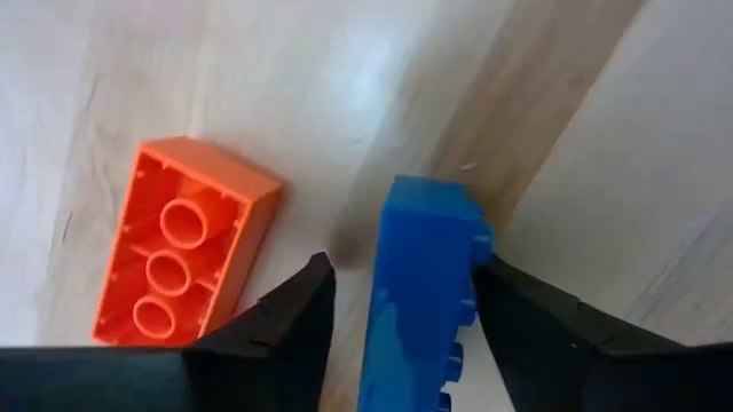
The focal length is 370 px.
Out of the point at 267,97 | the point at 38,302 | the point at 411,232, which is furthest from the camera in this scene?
the point at 38,302

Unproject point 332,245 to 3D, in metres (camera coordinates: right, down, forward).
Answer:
(-0.011, 0.011, 0.108)

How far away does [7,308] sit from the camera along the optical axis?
135 millimetres

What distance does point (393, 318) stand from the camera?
82 mm

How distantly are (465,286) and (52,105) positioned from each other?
5.01 inches

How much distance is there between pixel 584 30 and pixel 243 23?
82 mm

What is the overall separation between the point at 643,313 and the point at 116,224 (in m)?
0.159

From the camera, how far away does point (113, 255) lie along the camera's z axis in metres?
0.090

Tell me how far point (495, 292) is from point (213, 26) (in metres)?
0.098

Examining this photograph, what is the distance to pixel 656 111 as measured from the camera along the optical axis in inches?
3.40

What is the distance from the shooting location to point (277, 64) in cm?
9.6

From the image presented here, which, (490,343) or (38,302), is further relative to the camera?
(38,302)

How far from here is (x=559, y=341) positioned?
0.066m

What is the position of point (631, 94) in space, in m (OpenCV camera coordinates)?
(0.061, -0.027, 0.086)

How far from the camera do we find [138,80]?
4.04 inches

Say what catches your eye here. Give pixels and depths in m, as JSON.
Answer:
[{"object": "blue block", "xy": [423, 285], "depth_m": 0.079}, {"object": "orange block", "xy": [183, 258], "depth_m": 0.090}]

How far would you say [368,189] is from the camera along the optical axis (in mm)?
102
